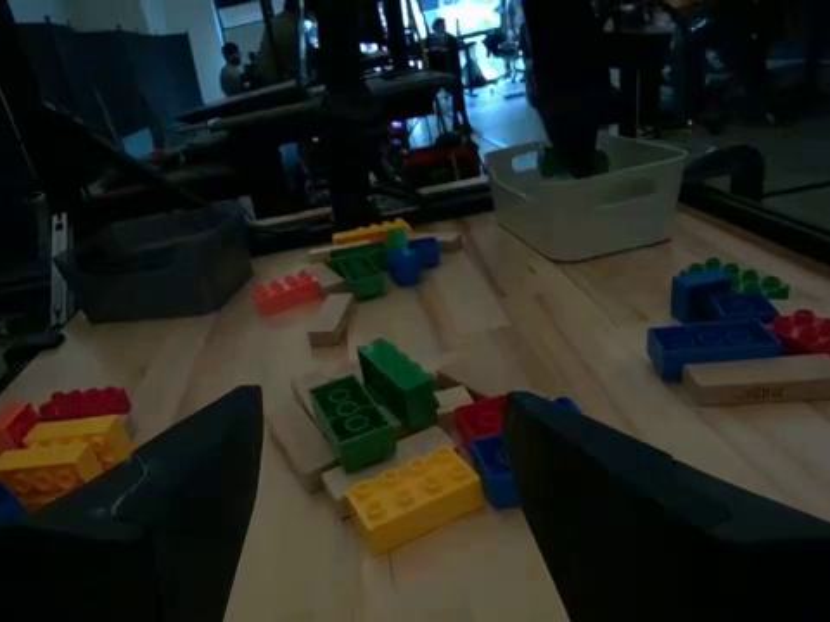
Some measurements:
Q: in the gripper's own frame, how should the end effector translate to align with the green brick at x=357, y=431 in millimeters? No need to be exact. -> I'd say 0 mm left and 114 mm down.
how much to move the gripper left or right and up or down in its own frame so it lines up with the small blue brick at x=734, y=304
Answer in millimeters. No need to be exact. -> Go 256 mm right and 70 mm down.
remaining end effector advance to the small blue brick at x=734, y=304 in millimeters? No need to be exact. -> 258 mm in the pointing direction.
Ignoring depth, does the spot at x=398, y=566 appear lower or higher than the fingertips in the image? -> The spot at x=398, y=566 is lower in the image.
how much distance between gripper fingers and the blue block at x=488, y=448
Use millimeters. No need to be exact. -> My estimate: 209 mm.
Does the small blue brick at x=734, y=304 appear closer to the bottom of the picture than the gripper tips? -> No.
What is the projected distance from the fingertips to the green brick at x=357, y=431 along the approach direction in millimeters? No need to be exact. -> Still 172 mm.
